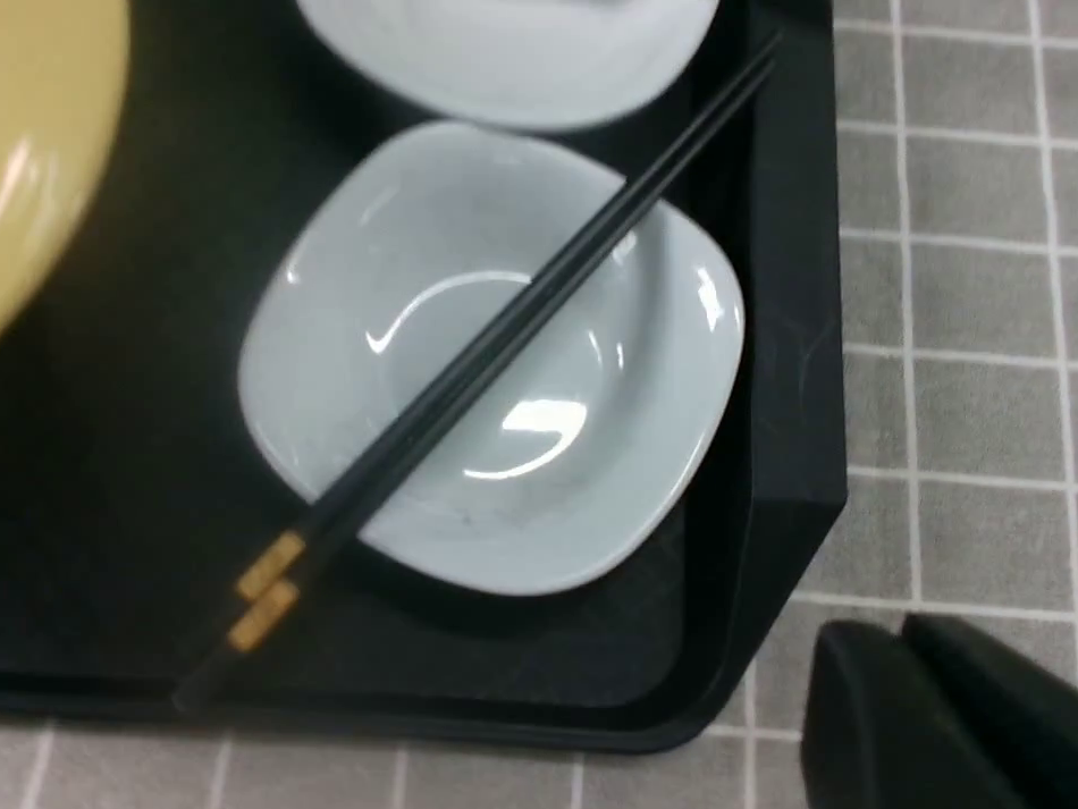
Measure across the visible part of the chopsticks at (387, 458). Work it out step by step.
Real size ≈ 22.6 cm
Edges: (172, 698), (734, 72)
Size in the image = √((734 − 172)² + (698 − 72)²) = 841 px
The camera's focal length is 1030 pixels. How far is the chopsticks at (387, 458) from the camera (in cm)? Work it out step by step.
Distance = focal length × real size / size in the image = 1030 × 22.6 / 841 = 27.7 cm
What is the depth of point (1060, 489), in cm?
29.9
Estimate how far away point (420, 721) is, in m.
0.275
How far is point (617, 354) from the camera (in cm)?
29.5
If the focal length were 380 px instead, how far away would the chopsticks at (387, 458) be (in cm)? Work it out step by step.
Distance = focal length × real size / size in the image = 380 × 22.6 / 841 = 10.2 cm
